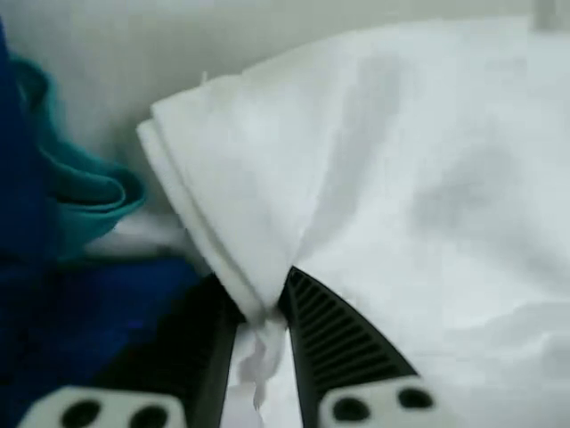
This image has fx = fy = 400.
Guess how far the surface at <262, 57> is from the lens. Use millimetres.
103 mm.
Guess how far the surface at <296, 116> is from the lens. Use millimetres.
136 mm.
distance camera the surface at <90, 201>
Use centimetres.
11.0 cm.
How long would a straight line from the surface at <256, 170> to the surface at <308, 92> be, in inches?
1.2 in.
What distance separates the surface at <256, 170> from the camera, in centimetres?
14.0 cm.
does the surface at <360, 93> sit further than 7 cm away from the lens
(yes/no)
Yes.
